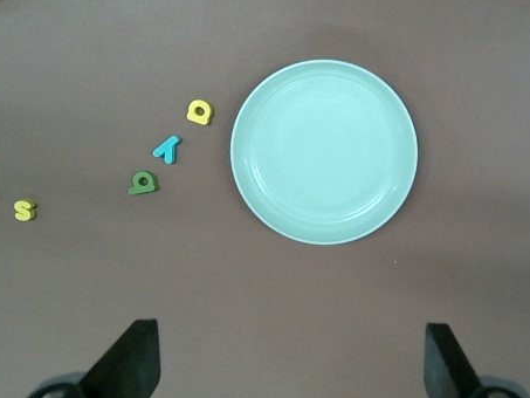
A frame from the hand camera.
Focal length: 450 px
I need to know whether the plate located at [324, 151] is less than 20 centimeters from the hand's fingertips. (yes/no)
No
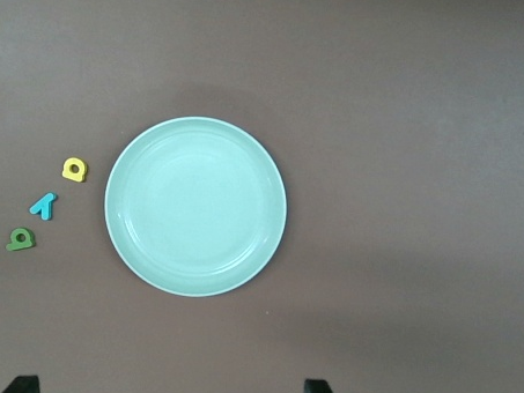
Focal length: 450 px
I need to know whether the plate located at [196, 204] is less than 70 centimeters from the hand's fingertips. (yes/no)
Yes
